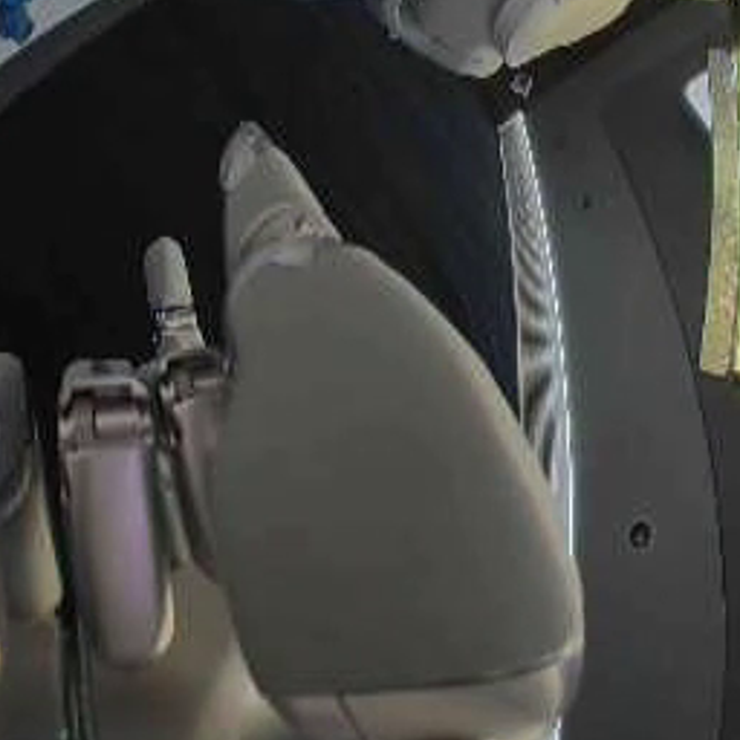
depth reading for the spot at pixel [489, 134] (metres) ... 2.3
nearer item, the spot at pixel [510, 273] vs the spot at pixel [397, 70] ... spot at pixel [397, 70]
measured distance the spot at pixel [510, 273] to the spot at pixel [501, 229] (metres) ... 0.2
viewer distance to the spot at pixel [521, 171] (metres) ... 2.2
the spot at pixel [495, 238] depth estimate (metres) ... 1.9
measured depth of the spot at pixel [501, 229] (metres) ... 2.0
the spot at pixel [541, 154] depth (from camera) (metres) ... 2.2
d(the spot at pixel [495, 238], the spot at pixel [521, 171]) (metres) ... 0.6
